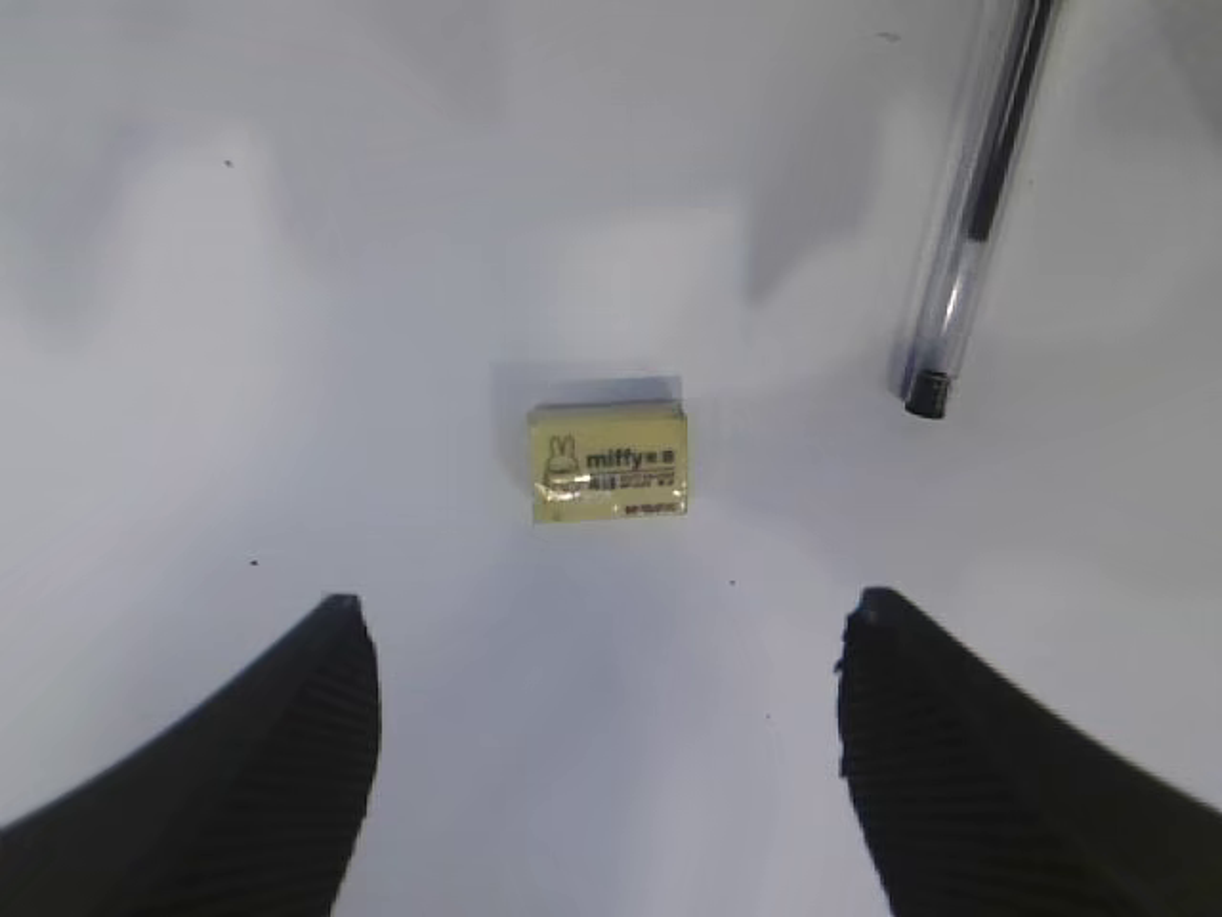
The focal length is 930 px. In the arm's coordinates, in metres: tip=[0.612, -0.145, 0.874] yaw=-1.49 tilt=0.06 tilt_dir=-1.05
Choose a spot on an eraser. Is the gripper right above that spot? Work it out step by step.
Eraser: at (604, 459)
Spot straight below the gripper: (582, 423)
Gap right in the image ≈ 0.004 m
Gap up in the image ≈ -0.007 m
Image right, in the arm's axes = (cos(yaw), sin(yaw)) = (cos(-1.49), sin(-1.49)) = (0.081, -0.997)
Image up, in the arm's axes = (-sin(yaw), cos(yaw)) = (0.997, 0.081)
Move = gap right × image right + gap up × image up = 0.004 × (0.081, -0.997) + (-0.007) × (0.997, 0.081) = (-0.007, -0.005) m
Target = tip + move = (0.612, -0.145) + (-0.007, -0.005) = (0.605, -0.150) m
Distance to move = √((-0.007)² + (-0.005)²) = 0.009 m
Lined up (within 0.02 m)? 0.009 < 0.02, so yes
